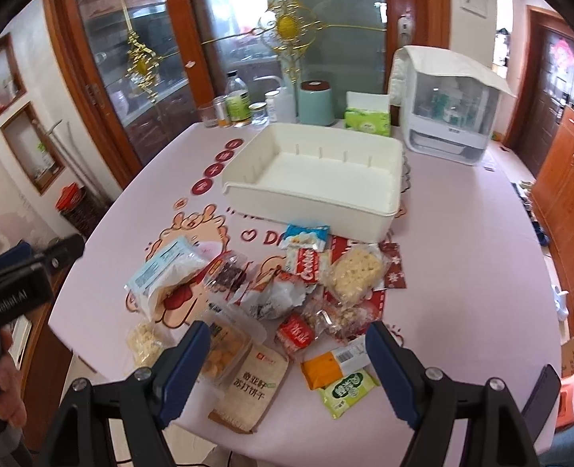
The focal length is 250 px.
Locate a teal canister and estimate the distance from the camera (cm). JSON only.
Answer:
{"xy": [317, 103], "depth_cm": 63.6}

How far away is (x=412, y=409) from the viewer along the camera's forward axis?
0.183 ft

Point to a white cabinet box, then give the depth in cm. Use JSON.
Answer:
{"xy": [450, 111], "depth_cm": 45.7}

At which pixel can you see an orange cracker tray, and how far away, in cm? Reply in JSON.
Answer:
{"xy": [222, 351], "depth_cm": 26.8}

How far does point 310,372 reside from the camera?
257 millimetres

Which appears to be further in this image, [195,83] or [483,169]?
[195,83]

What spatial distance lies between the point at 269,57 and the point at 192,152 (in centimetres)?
40.4

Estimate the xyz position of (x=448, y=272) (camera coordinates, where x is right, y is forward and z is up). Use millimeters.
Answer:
(277, 346, -59)

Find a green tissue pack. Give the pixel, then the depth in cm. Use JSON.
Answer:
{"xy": [367, 119], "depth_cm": 60.6}

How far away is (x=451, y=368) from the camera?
246mm

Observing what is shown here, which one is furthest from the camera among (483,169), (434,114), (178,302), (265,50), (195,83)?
(195,83)

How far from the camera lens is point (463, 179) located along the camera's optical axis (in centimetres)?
49.9

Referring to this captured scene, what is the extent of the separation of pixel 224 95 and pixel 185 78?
0.701 ft

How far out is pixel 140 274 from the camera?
381 millimetres

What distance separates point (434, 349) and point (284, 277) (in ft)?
0.791

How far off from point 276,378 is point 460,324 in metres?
0.286

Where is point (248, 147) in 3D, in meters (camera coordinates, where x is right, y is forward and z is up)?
(-0.083, 0.495, 0.185)

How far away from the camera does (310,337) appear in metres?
0.278

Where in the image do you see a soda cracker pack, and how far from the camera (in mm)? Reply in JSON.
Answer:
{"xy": [253, 386], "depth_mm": 260}

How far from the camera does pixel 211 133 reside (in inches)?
30.31

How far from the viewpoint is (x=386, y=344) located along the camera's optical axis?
8.7cm

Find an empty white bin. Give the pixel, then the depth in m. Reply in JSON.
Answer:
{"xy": [314, 179], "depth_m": 0.525}
